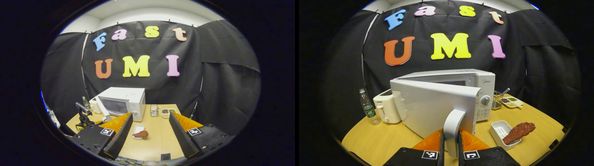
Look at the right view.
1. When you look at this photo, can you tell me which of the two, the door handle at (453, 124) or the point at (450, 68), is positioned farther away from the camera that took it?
the point at (450, 68)
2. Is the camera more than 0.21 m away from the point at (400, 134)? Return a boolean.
true
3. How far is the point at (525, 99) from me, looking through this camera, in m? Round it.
0.68 m
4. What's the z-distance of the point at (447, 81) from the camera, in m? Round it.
0.31 m
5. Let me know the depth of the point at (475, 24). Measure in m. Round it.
0.68 m
